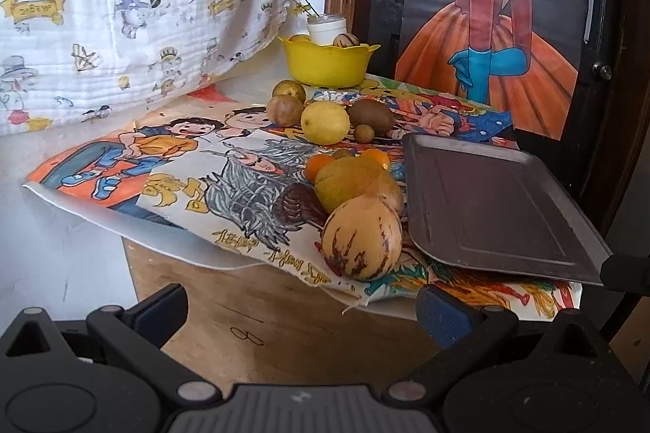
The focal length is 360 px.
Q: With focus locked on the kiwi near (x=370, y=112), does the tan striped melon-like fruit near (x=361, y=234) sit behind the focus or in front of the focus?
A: In front of the focus
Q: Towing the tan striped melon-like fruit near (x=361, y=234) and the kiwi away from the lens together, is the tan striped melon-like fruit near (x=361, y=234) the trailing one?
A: Yes
